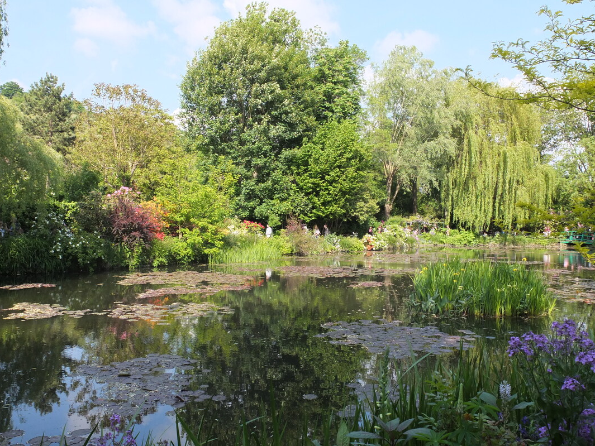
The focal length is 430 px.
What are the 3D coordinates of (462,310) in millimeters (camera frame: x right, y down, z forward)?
(2511, 1337, 6564)

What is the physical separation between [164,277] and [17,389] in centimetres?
682

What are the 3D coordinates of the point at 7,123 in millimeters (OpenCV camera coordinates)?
(-6599, -2263, 9659)

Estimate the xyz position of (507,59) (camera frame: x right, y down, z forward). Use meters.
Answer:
(1.82, -1.42, 3.74)

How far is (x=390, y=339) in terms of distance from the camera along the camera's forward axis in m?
5.18

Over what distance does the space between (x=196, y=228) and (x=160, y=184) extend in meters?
3.92

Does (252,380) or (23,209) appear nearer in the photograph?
(252,380)

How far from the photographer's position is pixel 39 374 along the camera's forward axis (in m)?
4.07

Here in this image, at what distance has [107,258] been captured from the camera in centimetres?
1163

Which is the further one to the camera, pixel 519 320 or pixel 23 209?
pixel 23 209

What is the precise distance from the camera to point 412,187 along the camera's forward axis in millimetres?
25855

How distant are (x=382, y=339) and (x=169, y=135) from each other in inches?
651

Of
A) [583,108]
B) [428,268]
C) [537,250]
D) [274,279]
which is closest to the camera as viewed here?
[583,108]

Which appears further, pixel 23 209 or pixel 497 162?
pixel 497 162

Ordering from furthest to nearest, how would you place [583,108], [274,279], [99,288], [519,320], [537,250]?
1. [537,250]
2. [274,279]
3. [99,288]
4. [519,320]
5. [583,108]

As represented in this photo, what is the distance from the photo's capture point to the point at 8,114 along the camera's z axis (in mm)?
10124

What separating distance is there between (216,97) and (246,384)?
16932mm

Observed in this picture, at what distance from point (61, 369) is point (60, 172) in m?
8.95

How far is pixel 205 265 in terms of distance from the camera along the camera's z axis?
524 inches

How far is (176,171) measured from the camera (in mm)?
14145

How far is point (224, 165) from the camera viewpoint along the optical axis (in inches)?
731

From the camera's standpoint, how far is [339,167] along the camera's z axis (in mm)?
20214

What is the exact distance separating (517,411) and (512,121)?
76.1 ft
